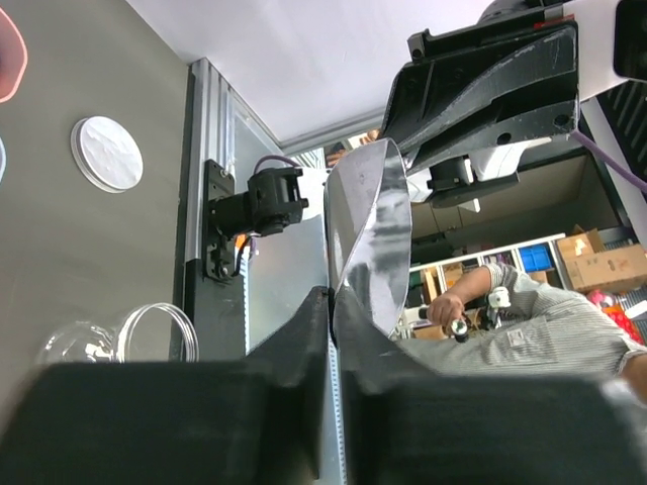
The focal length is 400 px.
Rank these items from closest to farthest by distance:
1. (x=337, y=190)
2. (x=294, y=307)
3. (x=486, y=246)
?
(x=337, y=190) → (x=294, y=307) → (x=486, y=246)

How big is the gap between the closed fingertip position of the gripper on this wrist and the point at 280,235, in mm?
708

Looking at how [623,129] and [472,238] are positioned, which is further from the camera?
[472,238]

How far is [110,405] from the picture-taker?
1.26 inches

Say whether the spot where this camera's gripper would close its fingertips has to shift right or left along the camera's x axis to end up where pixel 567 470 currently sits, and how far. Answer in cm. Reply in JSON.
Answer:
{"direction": "right", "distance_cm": 1.7}

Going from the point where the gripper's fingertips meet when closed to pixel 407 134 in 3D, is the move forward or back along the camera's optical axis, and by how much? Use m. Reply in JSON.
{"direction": "forward", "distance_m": 0.076}

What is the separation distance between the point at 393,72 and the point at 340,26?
6.25 inches

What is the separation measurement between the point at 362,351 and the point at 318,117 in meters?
0.863

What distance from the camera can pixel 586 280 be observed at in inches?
124.08

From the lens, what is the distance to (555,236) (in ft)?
11.290

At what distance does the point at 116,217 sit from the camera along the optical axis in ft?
1.441

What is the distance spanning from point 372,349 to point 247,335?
56.4 centimetres

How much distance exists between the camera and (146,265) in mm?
466

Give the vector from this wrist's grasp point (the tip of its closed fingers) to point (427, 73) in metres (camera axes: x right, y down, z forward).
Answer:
(0.059, -0.123, 0.091)

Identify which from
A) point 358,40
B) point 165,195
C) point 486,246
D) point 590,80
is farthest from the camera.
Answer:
point 486,246

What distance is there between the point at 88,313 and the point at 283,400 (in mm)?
408

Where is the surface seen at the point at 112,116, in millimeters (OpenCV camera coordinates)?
(-259, -151, 468)

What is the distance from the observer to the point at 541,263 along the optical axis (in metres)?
3.414

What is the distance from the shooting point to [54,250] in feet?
1.186

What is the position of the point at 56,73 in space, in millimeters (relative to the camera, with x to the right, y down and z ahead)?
(-285, -178, 408)

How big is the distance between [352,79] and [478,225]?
3.691 metres

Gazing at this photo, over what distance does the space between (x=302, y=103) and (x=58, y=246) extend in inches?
23.55

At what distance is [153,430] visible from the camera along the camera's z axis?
0.031 m

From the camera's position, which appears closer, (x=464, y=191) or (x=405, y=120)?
(x=405, y=120)

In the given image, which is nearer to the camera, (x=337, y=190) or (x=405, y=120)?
(x=337, y=190)

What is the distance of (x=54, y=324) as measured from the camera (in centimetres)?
34.5

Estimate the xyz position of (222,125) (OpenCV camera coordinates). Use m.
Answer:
(-0.192, -0.212, 0.712)
